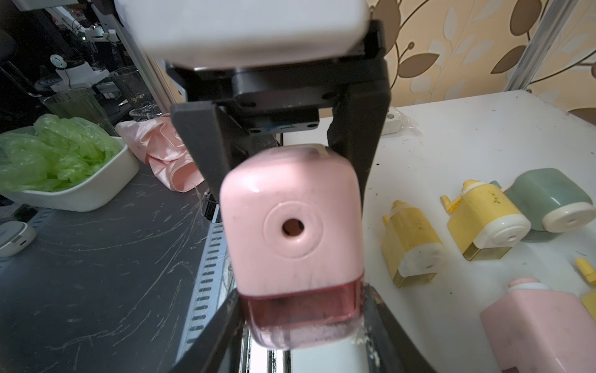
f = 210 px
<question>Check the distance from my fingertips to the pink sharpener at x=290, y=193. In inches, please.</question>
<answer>The pink sharpener at x=290, y=193 is 2.0in away.</answer>
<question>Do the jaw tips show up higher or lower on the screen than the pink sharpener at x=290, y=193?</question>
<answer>The jaw tips are lower in the image.</answer>
